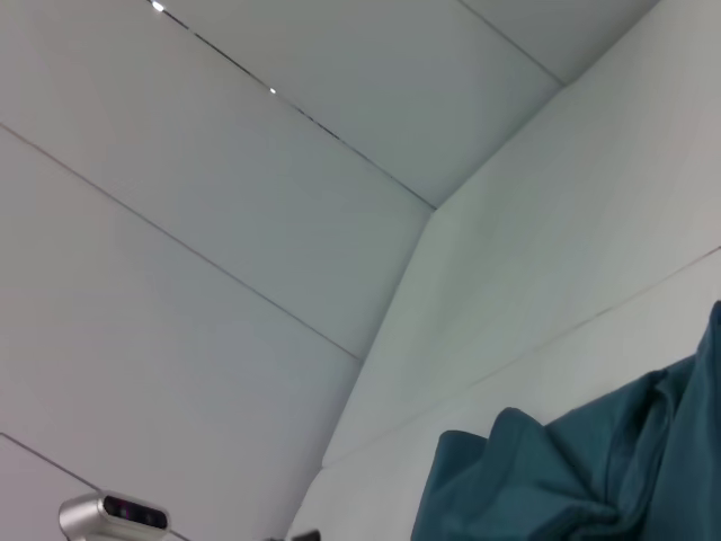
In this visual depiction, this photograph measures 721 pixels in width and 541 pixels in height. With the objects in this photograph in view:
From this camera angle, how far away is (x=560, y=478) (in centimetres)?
46.9

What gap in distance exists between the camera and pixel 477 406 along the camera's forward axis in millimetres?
672

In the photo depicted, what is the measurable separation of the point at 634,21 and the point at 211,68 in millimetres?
736

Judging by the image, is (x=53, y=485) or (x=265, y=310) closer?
(x=53, y=485)

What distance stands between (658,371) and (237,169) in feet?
3.007

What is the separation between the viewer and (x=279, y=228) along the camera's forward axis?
1.215 meters

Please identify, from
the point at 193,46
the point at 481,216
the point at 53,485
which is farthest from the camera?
the point at 193,46

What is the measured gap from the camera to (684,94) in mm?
690

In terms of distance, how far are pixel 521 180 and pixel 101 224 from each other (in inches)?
25.49

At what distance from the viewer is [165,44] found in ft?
4.116

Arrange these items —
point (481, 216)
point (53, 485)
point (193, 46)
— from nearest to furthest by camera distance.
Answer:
point (53, 485), point (481, 216), point (193, 46)

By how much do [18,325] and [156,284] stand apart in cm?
19.9

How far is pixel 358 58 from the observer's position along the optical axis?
117.4cm

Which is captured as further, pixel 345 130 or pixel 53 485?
pixel 345 130

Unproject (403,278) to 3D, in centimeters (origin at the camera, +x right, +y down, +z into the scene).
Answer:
(7.0, 1.0, 129.0)

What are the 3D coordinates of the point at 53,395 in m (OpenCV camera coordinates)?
(-0.429, 0.166, 0.942)

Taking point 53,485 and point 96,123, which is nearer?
point 53,485

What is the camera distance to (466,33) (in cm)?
107.8

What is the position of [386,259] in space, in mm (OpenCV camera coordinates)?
(38, -26, 1299)

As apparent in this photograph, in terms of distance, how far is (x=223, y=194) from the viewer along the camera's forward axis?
1.190 metres

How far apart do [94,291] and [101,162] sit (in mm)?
225

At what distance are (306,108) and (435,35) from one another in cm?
30.8

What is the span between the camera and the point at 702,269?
0.483 metres
